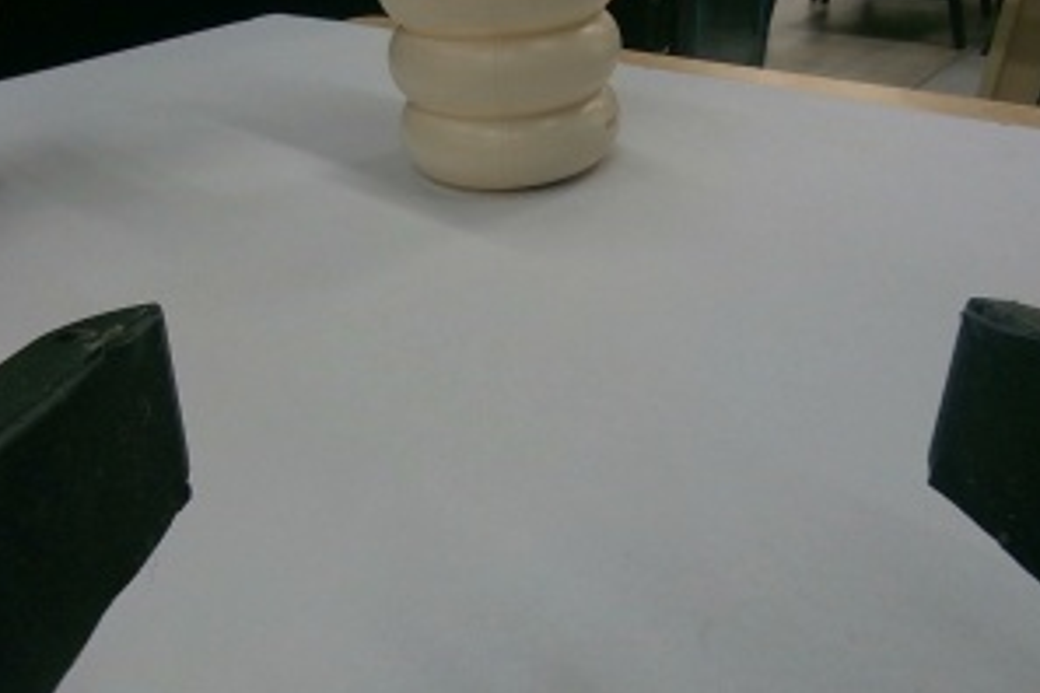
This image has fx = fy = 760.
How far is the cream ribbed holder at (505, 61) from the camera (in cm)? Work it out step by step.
True size ≈ 9.6 cm
Edges: (390, 57), (618, 57)
Size in pixels = 618 - 390 = 228 px
Distance = focal length × true size / size in pixels = 760 × 9.6 / 228 = 32.0 cm
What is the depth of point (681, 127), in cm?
39.2
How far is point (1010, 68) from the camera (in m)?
1.315
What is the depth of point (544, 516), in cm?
18.1
